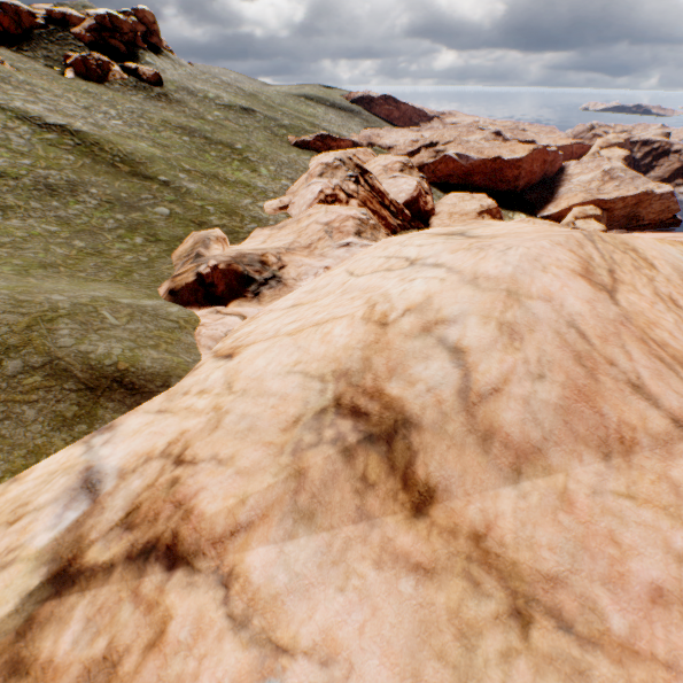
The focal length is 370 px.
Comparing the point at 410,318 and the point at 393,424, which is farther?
the point at 410,318

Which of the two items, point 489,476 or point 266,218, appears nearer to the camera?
point 489,476

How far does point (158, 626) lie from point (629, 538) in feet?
11.3

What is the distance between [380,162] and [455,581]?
6272 centimetres

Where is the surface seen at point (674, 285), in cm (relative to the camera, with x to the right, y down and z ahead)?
(450, -76, 485)

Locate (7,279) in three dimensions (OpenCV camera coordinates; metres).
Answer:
(-16.60, -3.11, 18.56)

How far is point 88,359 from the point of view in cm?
1530

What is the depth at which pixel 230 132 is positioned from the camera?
190ft

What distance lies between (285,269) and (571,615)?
2699 centimetres

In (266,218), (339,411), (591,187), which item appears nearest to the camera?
(339,411)

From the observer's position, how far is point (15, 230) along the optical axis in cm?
2434

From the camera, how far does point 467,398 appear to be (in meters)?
3.38

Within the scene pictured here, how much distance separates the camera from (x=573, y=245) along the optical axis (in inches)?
190

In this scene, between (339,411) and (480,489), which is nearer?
(480,489)

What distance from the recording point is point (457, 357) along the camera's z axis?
368 centimetres

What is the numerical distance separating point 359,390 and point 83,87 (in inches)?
2750

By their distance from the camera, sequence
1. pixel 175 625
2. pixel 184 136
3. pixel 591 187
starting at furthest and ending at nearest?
pixel 591 187 → pixel 184 136 → pixel 175 625

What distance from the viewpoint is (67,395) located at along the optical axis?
14.1 metres

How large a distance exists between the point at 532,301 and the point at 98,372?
16.5 meters

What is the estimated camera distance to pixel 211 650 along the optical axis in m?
2.60

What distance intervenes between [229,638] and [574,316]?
4163mm

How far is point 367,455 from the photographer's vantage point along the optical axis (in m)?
3.25

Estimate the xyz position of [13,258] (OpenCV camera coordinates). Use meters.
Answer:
(-19.07, -4.83, 21.64)
